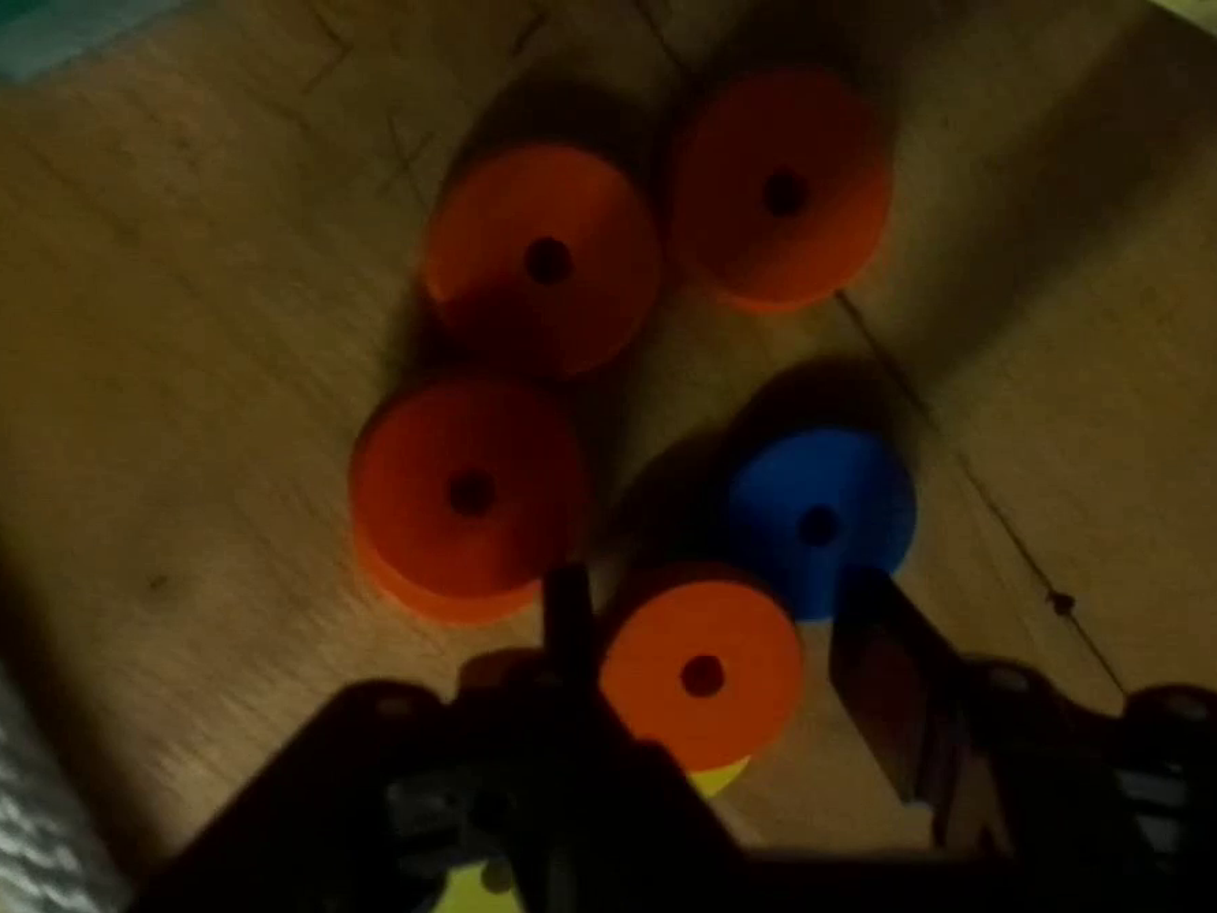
Which way should the wrist shift in the image, left or right, to go from hovering above the orange disc at (541, 250) to hovering above the blue disc at (821, 496)?
A) left
B) right
-> B
If the two objects switched spots, which would shift right in the camera's view, the orange disc at (541, 250) or the blue disc at (821, 496)?
A) the orange disc
B) the blue disc
-> A
To crop the orange disc at (541, 250) out of the photo while keeping the blue disc at (821, 496), which edge should you trim from: top or bottom?
A) top
B) bottom
-> A
